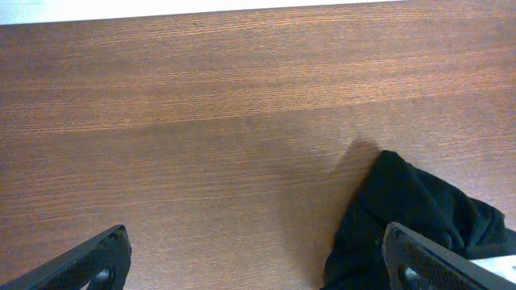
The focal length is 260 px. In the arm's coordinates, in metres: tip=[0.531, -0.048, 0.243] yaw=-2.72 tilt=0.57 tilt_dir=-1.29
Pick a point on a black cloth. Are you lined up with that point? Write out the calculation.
Black cloth: pixel (401, 196)
Spot straight below the gripper: (241, 191)
Error right in the picture: about 0.190 m
Error up in the picture: about -0.002 m
Picture right, in the arm's axes = (cos(yaw), sin(yaw)) = (cos(-2.72), sin(-2.72)) = (-0.912, -0.409)
Picture up, in the arm's axes = (-sin(yaw), cos(yaw)) = (0.409, -0.912)
Move = error right * picture right + error up * picture up = 0.190 * (-0.912, -0.409) + (-0.002) * (0.409, -0.912) = (-0.174, -0.076) m
Goal = tip + move = (0.531, -0.048) + (-0.174, -0.076) = (0.357, -0.124) m
Length of the move = sqrt((-0.174)^2 + (-0.076)^2) = 0.190 m
Lined up (within 0.02 m)? 0.190 >= 0.02, so no
